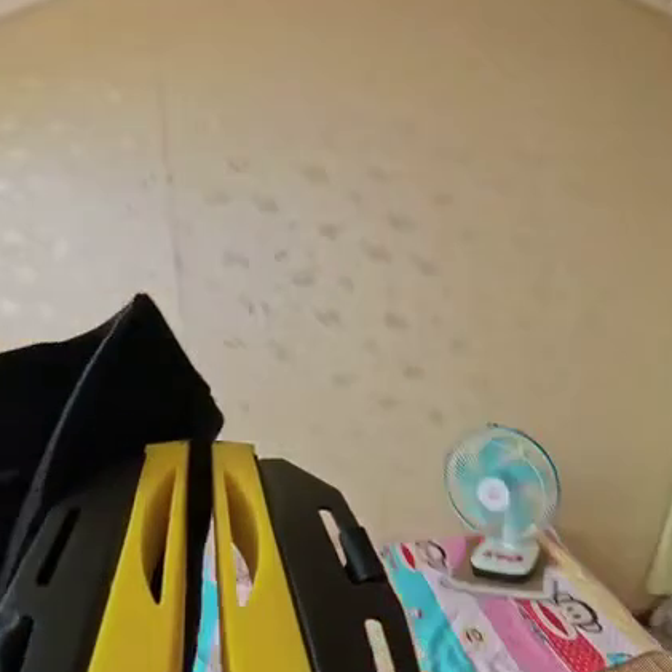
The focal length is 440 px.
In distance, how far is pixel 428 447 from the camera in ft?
4.921

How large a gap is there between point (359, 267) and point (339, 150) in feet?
1.320

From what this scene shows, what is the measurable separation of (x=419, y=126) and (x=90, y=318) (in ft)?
4.309

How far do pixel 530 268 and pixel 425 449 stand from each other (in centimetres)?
73.0

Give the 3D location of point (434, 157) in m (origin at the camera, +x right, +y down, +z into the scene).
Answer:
(0.360, -0.617, 1.543)

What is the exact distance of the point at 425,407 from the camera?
1.502m

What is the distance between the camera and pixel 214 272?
143.5 cm

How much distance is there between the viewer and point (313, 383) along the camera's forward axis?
1459 millimetres

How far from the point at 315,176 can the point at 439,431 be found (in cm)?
93.0

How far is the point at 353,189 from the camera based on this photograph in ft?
4.925

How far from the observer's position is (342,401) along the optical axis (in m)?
1.469

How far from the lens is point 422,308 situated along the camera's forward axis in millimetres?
1512

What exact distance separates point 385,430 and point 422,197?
30.86 inches

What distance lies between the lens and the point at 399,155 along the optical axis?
1.527 metres

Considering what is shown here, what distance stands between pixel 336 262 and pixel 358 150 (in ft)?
1.307

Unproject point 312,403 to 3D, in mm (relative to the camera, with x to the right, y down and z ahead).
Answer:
(-76, 216, 1456)

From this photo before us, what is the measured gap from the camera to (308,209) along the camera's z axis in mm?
1480

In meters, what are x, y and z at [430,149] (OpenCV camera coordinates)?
(0.346, -0.645, 1.542)
